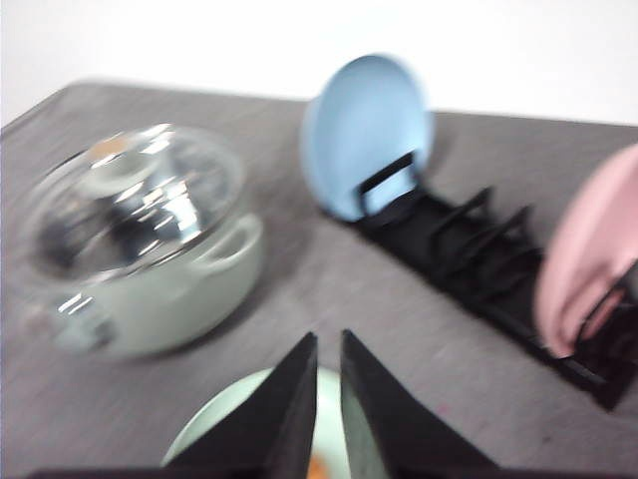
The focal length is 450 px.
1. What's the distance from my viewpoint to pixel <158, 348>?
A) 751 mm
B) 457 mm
B)
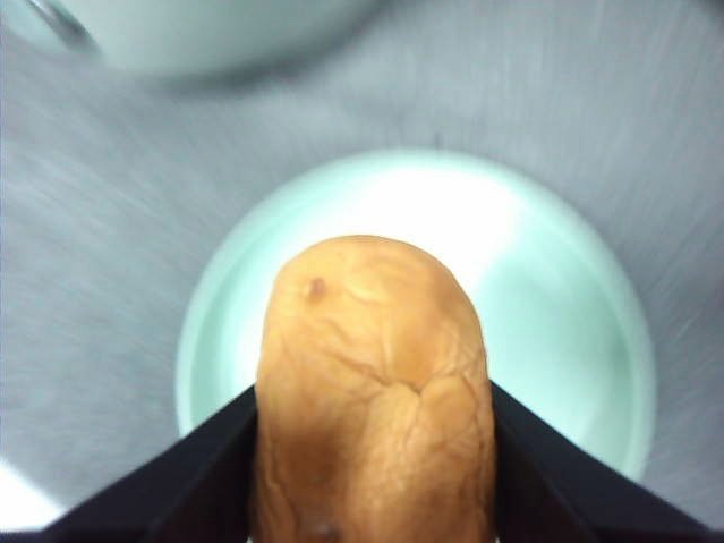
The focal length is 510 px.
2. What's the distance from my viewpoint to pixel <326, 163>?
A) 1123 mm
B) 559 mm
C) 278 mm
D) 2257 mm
C)
